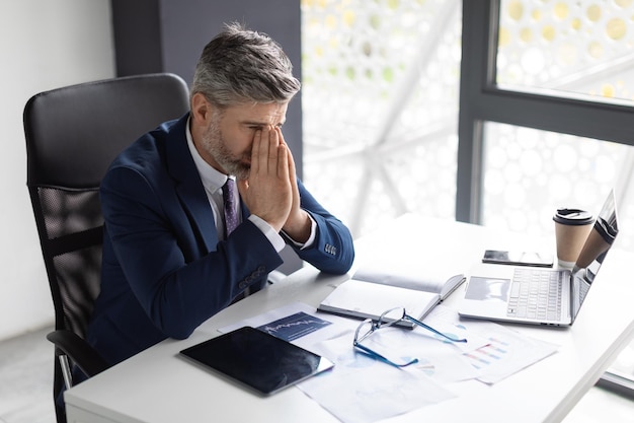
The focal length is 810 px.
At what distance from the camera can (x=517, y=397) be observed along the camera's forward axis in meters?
1.45

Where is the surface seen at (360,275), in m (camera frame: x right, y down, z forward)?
(0.11, 0.16, 1.99)

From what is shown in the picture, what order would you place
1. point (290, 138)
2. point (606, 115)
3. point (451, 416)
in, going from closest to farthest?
point (451, 416) < point (606, 115) < point (290, 138)

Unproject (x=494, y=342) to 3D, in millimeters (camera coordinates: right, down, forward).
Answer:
(366, 269, 1661)

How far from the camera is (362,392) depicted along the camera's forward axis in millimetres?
1458

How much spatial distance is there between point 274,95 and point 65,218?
1.93ft

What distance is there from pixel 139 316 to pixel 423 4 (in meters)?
2.20

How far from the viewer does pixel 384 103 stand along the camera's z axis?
3.86 metres

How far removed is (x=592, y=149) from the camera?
113 inches

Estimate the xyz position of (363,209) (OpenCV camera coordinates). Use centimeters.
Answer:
(23, -1, 411)

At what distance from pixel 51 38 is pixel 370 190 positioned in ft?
5.62

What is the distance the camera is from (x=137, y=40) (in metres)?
3.04

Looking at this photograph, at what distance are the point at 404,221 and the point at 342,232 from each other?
0.41m

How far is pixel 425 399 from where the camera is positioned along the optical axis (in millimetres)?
1438

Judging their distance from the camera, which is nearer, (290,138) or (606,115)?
(606,115)

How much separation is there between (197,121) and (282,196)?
275 mm

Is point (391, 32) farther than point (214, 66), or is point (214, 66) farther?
point (391, 32)

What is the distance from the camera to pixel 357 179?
4.11m

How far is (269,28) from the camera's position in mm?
3182

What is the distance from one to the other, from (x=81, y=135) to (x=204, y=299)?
0.58 metres

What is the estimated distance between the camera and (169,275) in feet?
5.52

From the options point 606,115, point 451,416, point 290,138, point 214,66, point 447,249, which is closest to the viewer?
point 451,416

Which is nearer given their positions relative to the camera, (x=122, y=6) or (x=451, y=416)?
(x=451, y=416)
